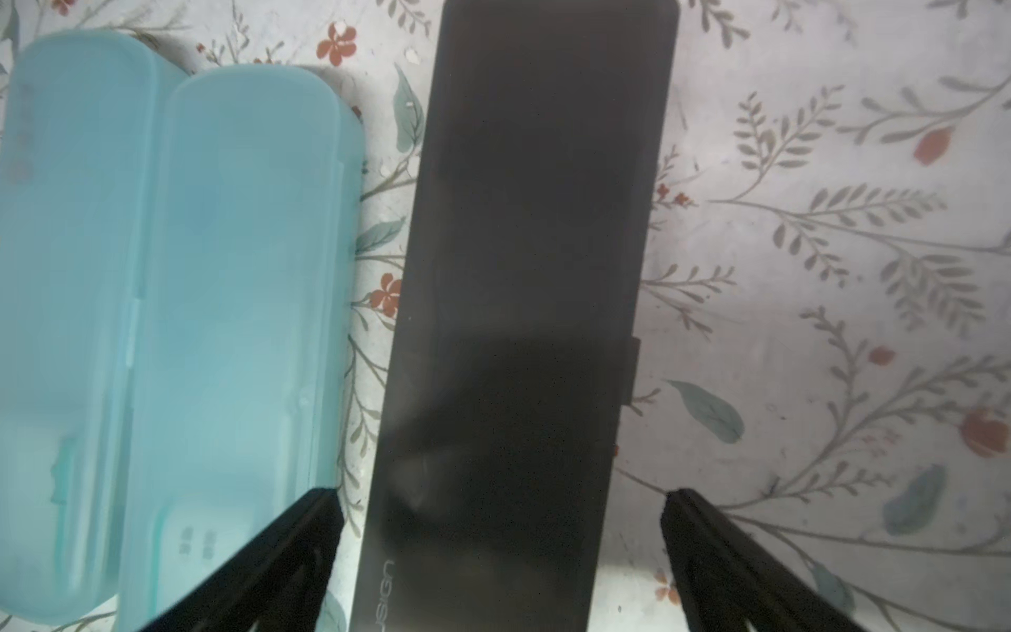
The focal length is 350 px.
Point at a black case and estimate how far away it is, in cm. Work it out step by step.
Position in the image: (525, 274)
Endpoints: (403, 299), (632, 333)
Size in pixels = √((632 - 403)² + (333 - 299)²) = 232 px
Actual size ≈ 7.6 cm
Depth = focal length · actual size / size in pixels = 350 · 7.6 / 232 = 11.5 cm
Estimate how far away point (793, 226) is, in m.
0.114
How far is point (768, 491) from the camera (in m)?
0.113
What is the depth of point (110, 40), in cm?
14.4
